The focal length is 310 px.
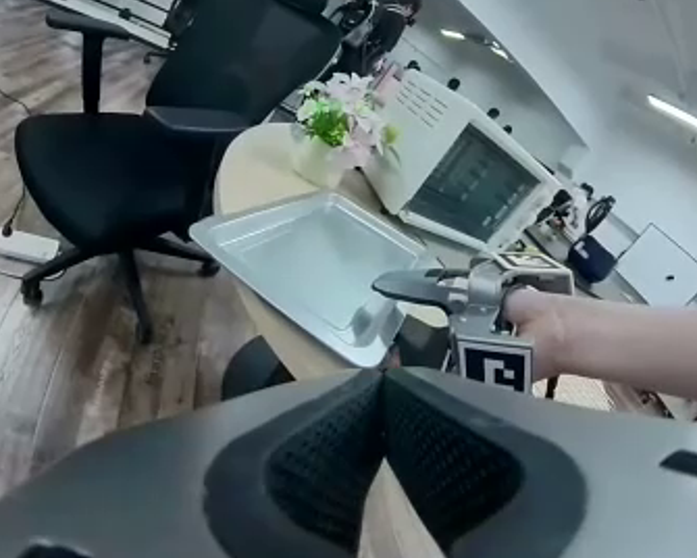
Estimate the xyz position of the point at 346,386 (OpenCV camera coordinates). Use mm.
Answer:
(-1, 36, 104)

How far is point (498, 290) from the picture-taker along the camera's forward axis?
0.243m

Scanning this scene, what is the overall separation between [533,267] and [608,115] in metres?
6.120

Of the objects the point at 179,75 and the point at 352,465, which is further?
the point at 179,75

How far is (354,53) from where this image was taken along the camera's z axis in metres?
1.898

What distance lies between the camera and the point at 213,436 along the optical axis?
74 millimetres

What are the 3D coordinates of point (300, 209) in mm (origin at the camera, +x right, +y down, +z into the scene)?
(-71, -101, 449)

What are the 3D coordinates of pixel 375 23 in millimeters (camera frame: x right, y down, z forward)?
(159, -1767, 1731)

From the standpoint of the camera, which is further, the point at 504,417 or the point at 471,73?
the point at 471,73

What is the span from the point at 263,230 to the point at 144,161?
1.888ft

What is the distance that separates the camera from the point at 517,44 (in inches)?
114.28

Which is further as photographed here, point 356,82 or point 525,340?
point 356,82

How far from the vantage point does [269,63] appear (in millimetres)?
730

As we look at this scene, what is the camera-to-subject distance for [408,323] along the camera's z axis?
0.318 metres

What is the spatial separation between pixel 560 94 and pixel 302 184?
5.010m

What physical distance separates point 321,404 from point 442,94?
57.6 cm

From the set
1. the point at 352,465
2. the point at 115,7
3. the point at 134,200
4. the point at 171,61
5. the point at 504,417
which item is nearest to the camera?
the point at 504,417

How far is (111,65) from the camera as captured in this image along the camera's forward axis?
1863 mm

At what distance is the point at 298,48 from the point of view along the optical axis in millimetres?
708

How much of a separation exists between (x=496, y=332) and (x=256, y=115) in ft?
2.756

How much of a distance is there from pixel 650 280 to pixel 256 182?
5.096m

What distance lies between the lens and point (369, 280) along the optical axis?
418 mm

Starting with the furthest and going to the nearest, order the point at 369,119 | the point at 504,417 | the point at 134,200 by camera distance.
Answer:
the point at 134,200
the point at 369,119
the point at 504,417
